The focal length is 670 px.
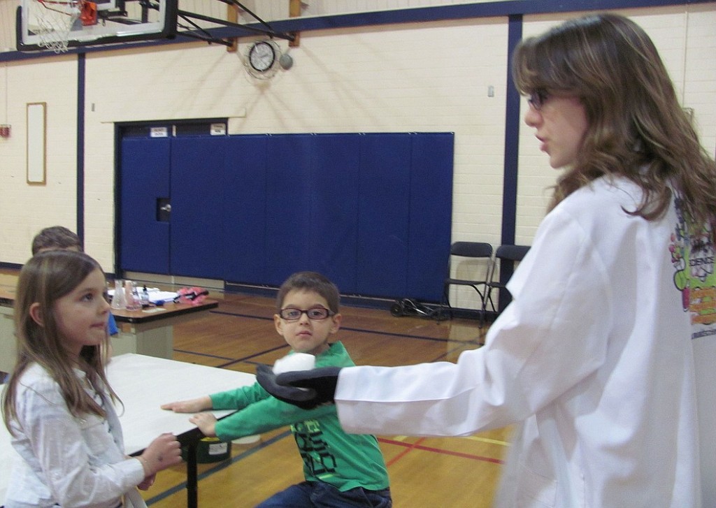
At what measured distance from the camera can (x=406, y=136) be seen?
8.02 meters

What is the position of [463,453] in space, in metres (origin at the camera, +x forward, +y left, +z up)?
(3.73, -0.59, -1.12)

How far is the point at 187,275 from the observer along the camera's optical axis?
9672mm

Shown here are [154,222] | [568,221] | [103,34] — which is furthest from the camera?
[154,222]

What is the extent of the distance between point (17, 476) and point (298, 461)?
217cm

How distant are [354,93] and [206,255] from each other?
123 inches

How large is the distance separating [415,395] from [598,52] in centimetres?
60

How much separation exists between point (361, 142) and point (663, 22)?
3.55 metres

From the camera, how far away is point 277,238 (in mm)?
8930

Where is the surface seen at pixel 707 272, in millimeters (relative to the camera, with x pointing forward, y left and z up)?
(1086, -571, -31)

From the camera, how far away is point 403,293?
8.17 metres

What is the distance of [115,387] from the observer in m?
2.25

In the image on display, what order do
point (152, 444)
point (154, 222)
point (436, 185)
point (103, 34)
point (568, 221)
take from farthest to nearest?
point (154, 222)
point (436, 185)
point (103, 34)
point (152, 444)
point (568, 221)

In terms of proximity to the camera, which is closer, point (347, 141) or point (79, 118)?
point (347, 141)

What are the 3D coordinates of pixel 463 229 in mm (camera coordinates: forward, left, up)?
(7910, -1250, 291)

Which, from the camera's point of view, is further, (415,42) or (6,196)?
(6,196)

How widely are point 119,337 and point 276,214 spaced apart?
5392mm

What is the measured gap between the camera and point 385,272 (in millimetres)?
8258

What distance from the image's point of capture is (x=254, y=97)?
9055 millimetres

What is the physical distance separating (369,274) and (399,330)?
4.74ft

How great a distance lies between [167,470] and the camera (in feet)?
11.0

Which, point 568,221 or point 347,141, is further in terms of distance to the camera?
point 347,141

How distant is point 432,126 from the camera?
26.1 feet
